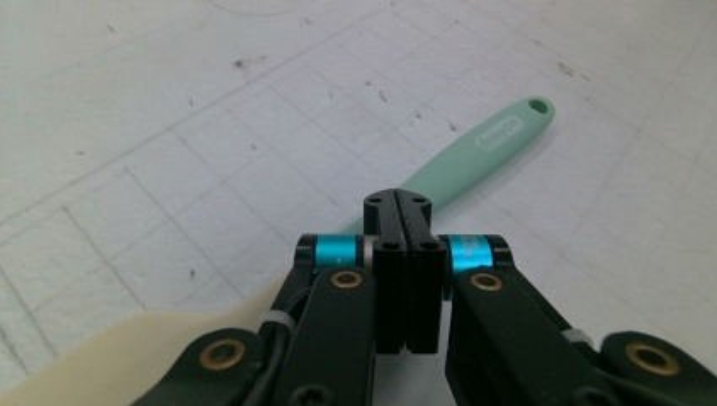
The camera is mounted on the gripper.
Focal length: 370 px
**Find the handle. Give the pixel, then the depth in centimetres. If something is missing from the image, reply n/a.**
(x=486, y=148), 14 centimetres

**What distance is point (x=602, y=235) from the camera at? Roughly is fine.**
~13 centimetres.

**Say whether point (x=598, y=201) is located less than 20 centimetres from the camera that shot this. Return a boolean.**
True

